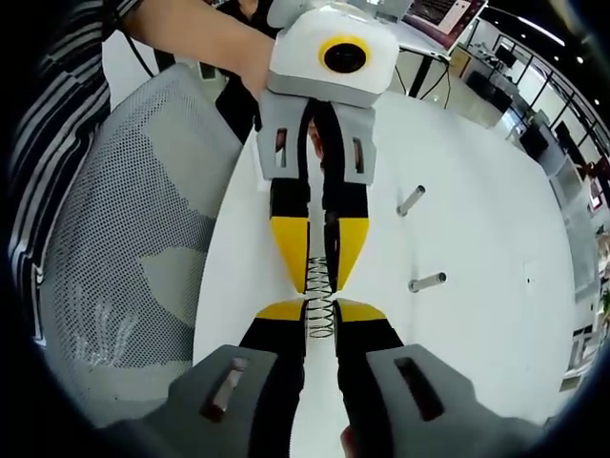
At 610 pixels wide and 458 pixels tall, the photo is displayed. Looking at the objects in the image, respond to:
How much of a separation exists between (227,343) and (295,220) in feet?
0.540

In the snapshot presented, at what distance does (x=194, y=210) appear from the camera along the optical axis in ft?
0.775

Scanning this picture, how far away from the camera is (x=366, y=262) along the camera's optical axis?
235mm

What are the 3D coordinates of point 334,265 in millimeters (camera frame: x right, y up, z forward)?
(13, -28, 121)

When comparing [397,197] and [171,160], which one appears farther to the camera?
[397,197]

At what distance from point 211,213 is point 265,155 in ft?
0.640

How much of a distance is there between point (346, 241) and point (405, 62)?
3.556 metres

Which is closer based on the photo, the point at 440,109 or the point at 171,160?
the point at 171,160

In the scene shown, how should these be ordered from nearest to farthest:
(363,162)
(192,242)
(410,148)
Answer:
1. (363,162)
2. (192,242)
3. (410,148)

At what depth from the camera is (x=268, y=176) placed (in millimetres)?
113

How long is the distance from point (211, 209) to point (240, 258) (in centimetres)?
9.5

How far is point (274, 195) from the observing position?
0.373 ft

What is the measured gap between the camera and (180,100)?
0.183m

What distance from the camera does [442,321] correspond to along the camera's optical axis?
20.4 centimetres

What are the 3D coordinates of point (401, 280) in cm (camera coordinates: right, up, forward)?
(11.1, -7.5, 22.9)

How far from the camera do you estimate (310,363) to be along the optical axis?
0.570ft

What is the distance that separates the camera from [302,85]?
10.1 centimetres

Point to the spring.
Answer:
[319,297]
